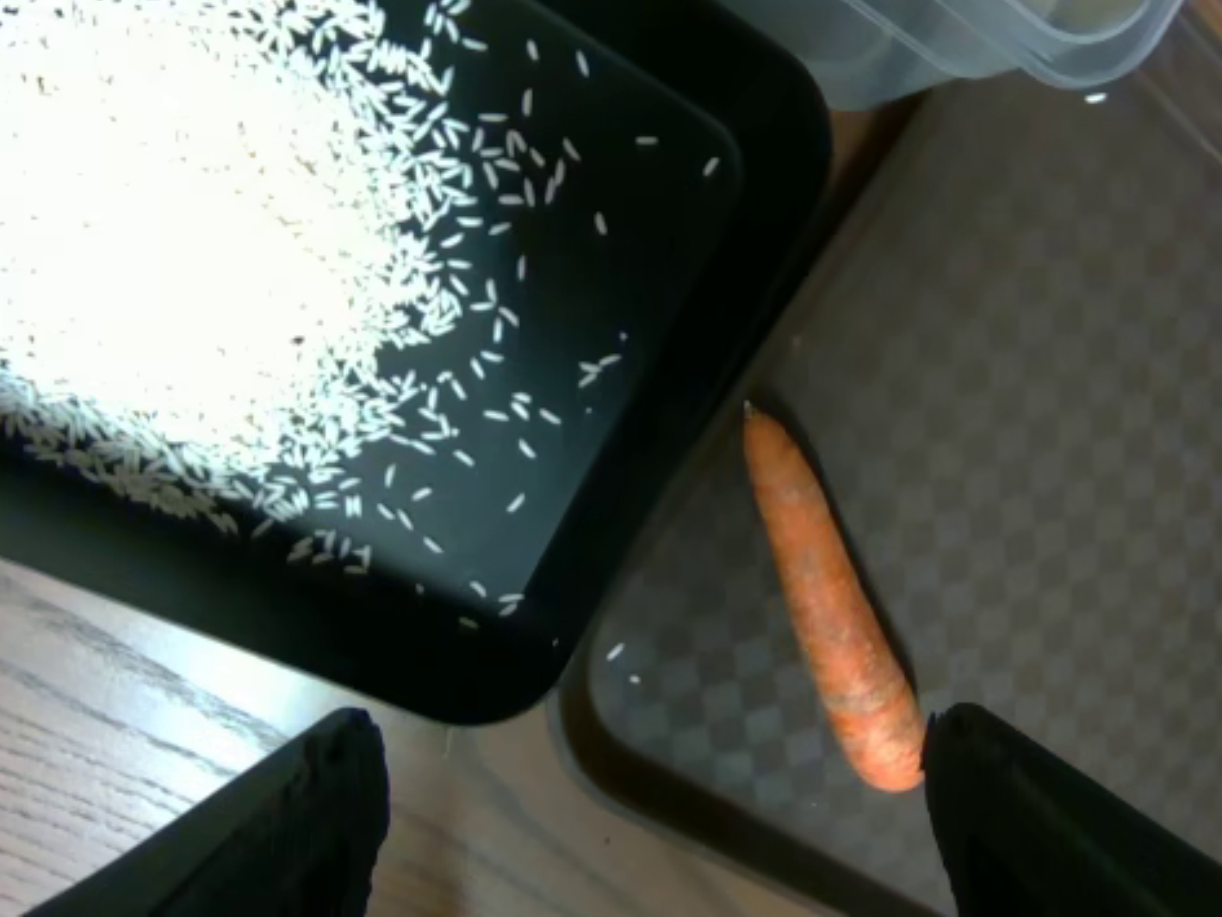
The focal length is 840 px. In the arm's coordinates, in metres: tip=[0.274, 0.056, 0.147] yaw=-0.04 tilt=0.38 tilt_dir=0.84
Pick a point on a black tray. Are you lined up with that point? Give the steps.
Black tray: pixel (680, 285)
Going straight down, the gripper lands at: (514, 480)
Gap right in the picture: about 0.049 m
Gap up in the picture: about 0.056 m
Picture right, in the arm's axes = (cos(yaw), sin(yaw)) = (cos(-0.04), sin(-0.04)) = (0.999, -0.040)
Picture up, in the arm's axes = (-sin(yaw), cos(yaw)) = (0.040, 0.999)
Move = gap right * picture right + gap up * picture up = 0.049 * (0.999, -0.040) + 0.056 * (0.040, 0.999) = (0.051, 0.054) m
Goal = tip + move = (0.274, 0.056) + (0.051, 0.054) = (0.325, 0.110) m
Distance to move = sqrt(0.051^2 + 0.054^2) = 0.074 m
Lined up (within 0.02 m)? 0.074 >= 0.02, so no
